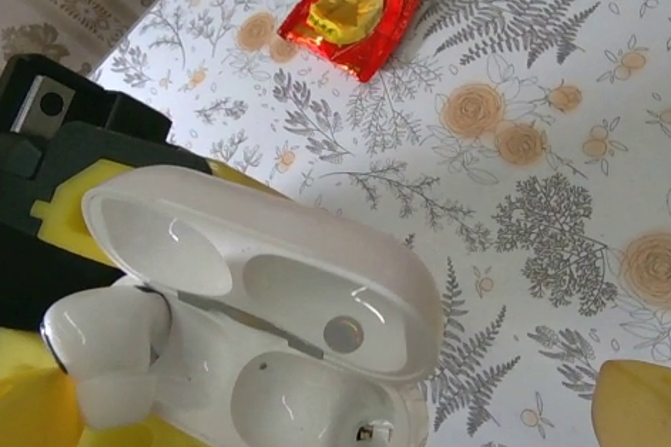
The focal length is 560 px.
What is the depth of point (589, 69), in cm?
34.6
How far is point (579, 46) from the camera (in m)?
0.354
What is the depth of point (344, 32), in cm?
42.1
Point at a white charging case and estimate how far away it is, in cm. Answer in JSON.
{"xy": [299, 366], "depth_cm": 8.3}
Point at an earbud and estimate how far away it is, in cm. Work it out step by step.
Location: (106, 338)
Edge pixels: (89, 290), (150, 409)
Span in the image = √((150 - 89)² + (409 - 290)²) = 134 px
Real span ≈ 2.1 cm
Depth = focal length × real span / span in the image = 560 × 2.1 / 134 = 8.8 cm
